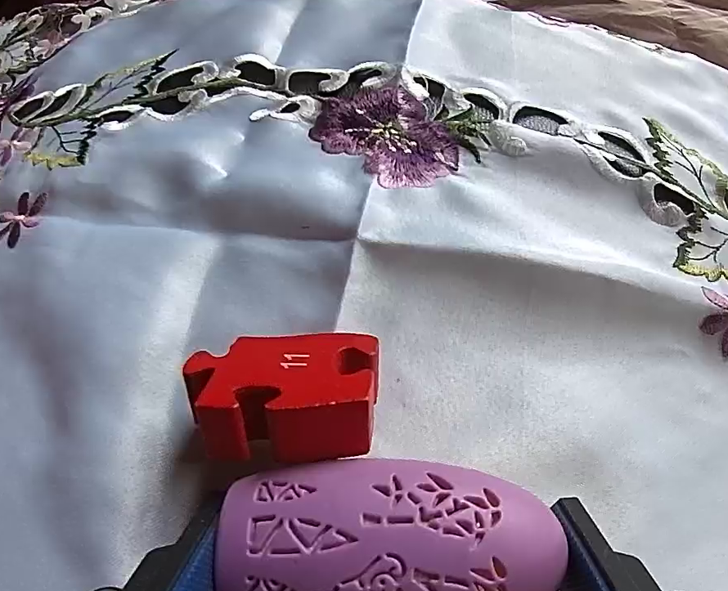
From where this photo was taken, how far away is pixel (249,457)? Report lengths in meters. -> 0.108 m.
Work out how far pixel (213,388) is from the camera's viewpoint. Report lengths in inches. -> That's 4.2 in.
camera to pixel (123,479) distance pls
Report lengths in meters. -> Maybe 0.116 m.
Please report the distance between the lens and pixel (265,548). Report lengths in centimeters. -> Looks like 8.7 cm.
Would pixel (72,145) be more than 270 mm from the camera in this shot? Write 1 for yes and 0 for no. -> 0
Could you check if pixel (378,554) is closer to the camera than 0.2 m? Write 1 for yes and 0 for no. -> 1
